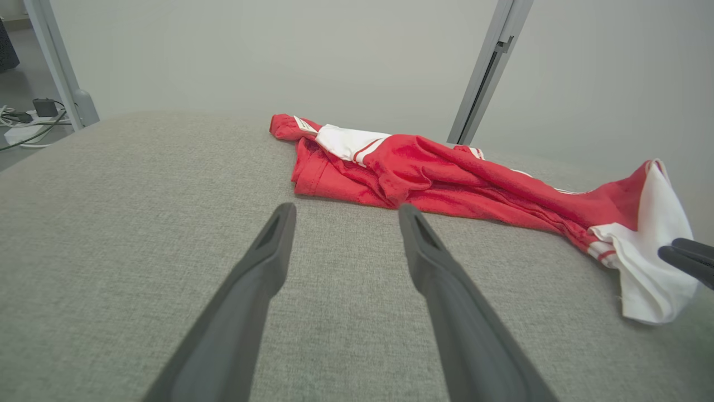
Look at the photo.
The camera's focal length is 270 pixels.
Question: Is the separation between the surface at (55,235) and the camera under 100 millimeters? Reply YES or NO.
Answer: NO

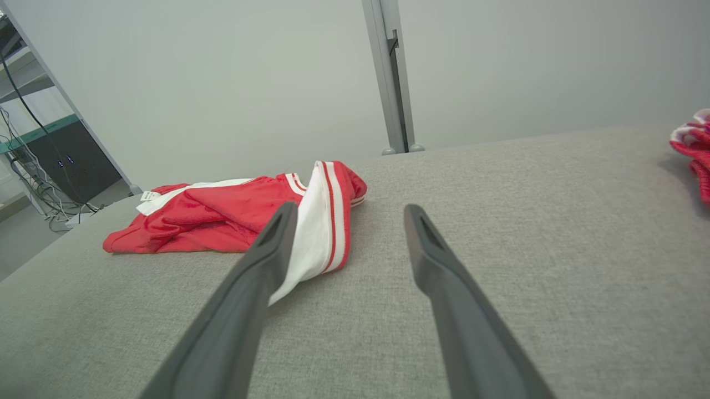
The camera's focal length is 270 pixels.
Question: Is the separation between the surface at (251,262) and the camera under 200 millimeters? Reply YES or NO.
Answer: YES

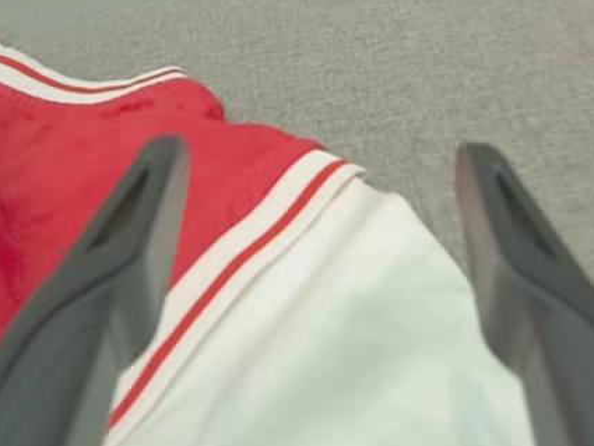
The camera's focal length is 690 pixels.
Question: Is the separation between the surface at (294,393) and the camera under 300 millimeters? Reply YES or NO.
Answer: YES

